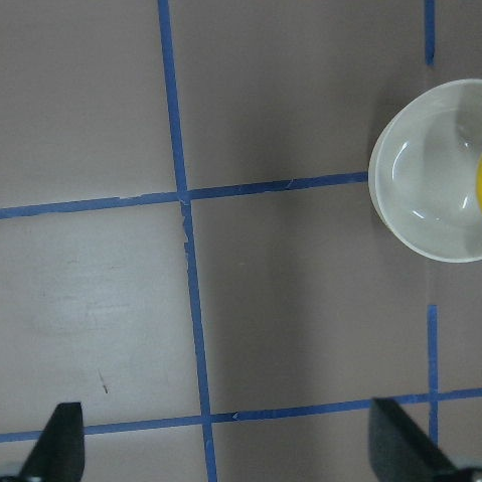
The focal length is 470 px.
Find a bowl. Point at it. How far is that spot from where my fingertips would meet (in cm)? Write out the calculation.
Where the fingertips would meet: at (223, 409), depth ≈ 16.0 cm
Bowl: at (427, 152), depth ≈ 44.9 cm
Forward = object depth − fingertip depth = 44.9 − 16.0 = 28.9 cm
Right of the fingertips ≈ 21.9 cm
Down from the fingertips ≈ -14.4 cm
Total distance = √(forward² + right² + down²) = √(28.9² + 21.9² + (-14.4)²) = 39.0 cm
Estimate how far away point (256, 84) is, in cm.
44.0
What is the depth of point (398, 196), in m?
0.45
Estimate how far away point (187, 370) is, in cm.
48.8
